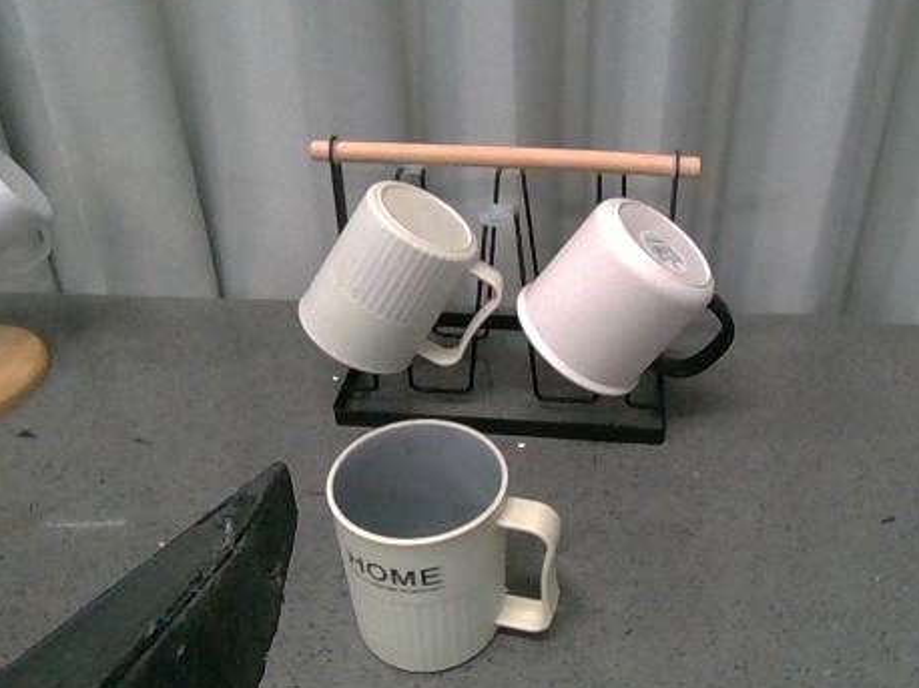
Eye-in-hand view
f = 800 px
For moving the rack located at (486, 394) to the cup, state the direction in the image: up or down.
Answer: down
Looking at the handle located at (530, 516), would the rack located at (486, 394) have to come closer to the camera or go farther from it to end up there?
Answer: closer
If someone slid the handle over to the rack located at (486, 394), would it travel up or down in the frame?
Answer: up
